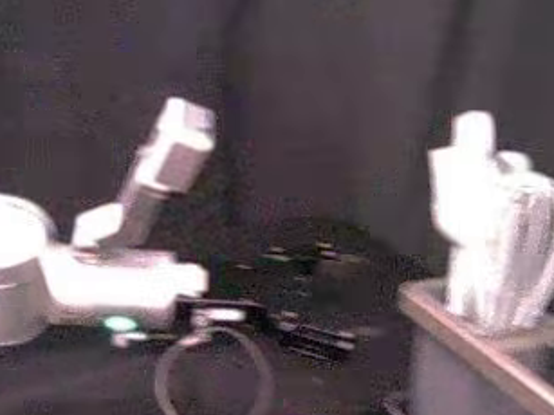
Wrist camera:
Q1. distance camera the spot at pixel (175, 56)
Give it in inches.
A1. Depth: 33.7 inches.

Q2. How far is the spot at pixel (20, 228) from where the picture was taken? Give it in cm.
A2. Estimated at 46.9 centimeters.

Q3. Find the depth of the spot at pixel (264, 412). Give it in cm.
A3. That's 56.1 centimeters.

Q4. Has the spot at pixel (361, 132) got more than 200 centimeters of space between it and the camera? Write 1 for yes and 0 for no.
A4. 0

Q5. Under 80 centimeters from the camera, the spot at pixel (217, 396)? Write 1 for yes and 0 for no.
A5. 1

